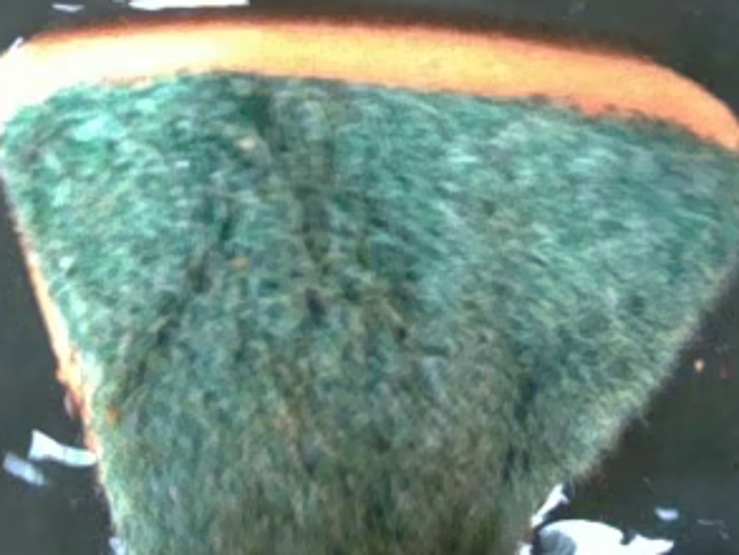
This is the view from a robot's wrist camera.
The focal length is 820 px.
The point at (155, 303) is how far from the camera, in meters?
approximately 0.08m
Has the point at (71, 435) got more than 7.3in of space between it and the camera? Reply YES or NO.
NO
